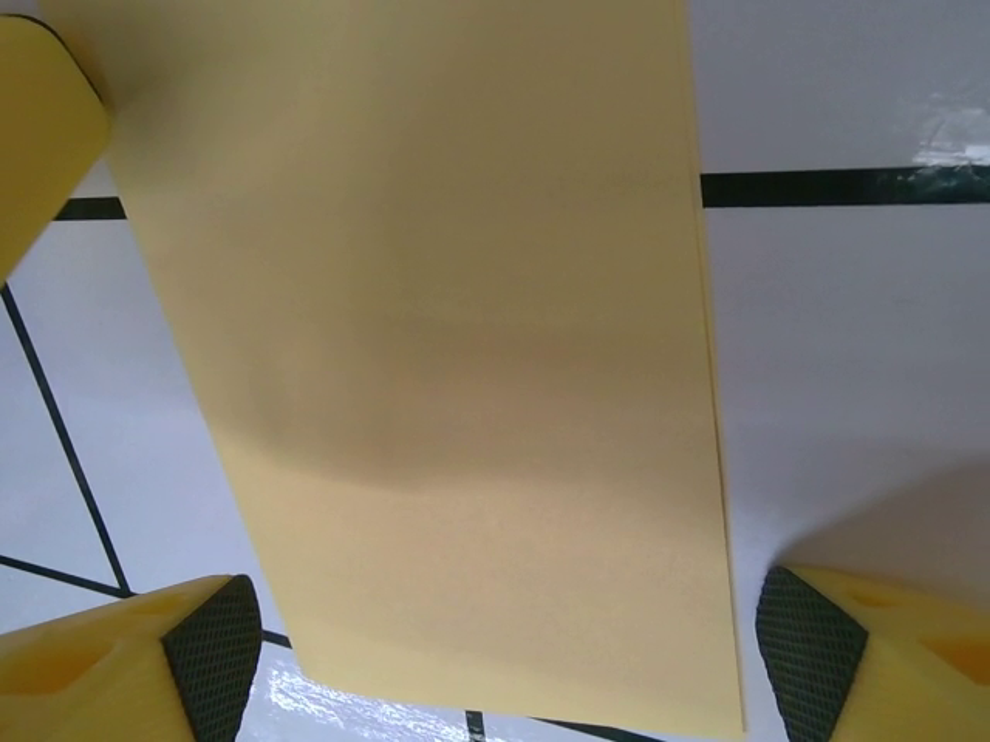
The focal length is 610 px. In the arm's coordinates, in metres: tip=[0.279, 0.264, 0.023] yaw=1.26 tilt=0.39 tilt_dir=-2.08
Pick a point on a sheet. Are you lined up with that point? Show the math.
Sheet: pixel (450, 356)
Spot straight below the gripper: (537, 548)
Offset right in the image ≈ -0.014 m
Offset up in the image ≈ 0.034 m
Image right, in the arm's axes = (cos(yaw), sin(yaw)) = (cos(1.26), sin(1.26)) = (0.306, 0.952)
Image up, in the arm's axes = (-sin(yaw), cos(yaw)) = (-0.952, 0.306)
Move = offset right * image right + offset up * image up = -0.014 * (0.306, 0.952) + 0.034 * (-0.952, 0.306) = (-0.037, -0.003) m
Target = tip + move = (0.279, 0.264) + (-0.037, -0.003) = (0.242, 0.261) m
Distance to move = sqrt((-0.037)^2 + (-0.003)^2) = 0.037 m
Lined up (within 0.02 m)? 0.037 >= 0.02, so no
